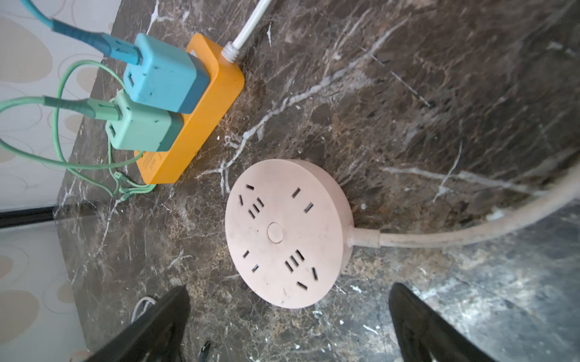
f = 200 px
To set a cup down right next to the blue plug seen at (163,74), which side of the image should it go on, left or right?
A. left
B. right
A
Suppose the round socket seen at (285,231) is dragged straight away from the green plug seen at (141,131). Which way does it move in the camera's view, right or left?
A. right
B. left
A
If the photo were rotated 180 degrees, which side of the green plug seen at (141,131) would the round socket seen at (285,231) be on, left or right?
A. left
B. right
A
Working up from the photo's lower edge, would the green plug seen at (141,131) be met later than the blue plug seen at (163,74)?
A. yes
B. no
B
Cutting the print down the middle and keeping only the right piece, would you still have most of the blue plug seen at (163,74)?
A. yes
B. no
B
